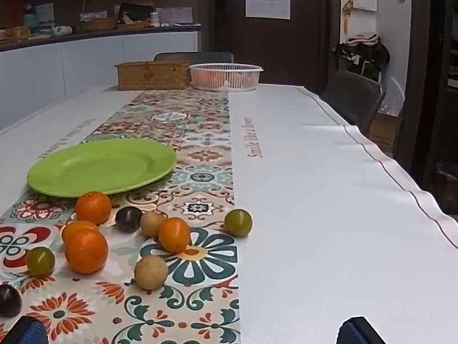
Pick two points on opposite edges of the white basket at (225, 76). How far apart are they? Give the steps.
True size ≈ 24.0 cm
Opposite edges: (190, 78), (259, 76)
Size in pixels = √((259 - 190)² + (78 - 76)²) = 69 px
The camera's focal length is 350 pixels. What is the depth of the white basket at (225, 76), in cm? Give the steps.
Depth = focal length × true size / size in pixels = 350 × 24.0 / 69 = 121.7 cm
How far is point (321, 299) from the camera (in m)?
0.272
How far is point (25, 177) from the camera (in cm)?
51.5
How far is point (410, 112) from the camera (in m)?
1.730
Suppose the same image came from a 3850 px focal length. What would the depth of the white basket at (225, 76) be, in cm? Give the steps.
Depth = focal length × true size / size in pixels = 3850 × 24.0 / 69 = 1339.1 cm
